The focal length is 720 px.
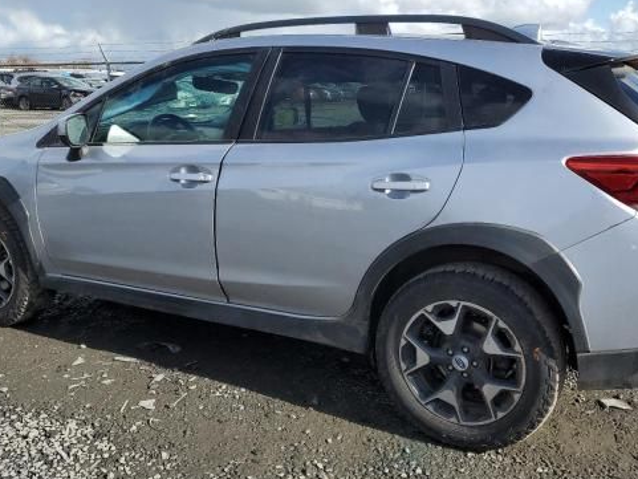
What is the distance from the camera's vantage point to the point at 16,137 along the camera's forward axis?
4.41 metres

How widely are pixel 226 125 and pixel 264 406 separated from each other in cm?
139

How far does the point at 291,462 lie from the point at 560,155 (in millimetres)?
1644

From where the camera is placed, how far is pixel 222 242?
3.51 meters

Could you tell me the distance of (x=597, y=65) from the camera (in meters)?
2.97

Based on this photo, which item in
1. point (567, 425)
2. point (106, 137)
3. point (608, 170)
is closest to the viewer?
point (608, 170)

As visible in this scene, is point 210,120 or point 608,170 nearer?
point 608,170

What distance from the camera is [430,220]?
2971mm

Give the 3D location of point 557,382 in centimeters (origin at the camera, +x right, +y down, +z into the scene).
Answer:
(96, 57, 289)

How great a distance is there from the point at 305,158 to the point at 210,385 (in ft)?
4.26

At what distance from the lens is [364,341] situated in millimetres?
3294

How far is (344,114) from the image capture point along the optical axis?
3302mm

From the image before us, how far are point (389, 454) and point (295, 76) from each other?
1798 mm

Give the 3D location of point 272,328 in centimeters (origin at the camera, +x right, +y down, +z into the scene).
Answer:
(-23, 43, 352)

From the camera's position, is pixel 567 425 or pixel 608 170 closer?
pixel 608 170

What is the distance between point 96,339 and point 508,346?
2.55 meters

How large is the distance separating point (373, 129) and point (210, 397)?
1539mm

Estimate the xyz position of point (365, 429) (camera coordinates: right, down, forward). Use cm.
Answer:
(21, 86, 328)

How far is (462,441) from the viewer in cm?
307

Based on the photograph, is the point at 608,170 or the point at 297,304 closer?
the point at 608,170

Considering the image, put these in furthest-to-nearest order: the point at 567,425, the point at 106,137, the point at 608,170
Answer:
the point at 106,137 > the point at 567,425 > the point at 608,170

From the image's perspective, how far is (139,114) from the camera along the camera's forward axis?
3.92 meters

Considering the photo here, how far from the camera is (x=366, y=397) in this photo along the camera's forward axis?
3.59 metres
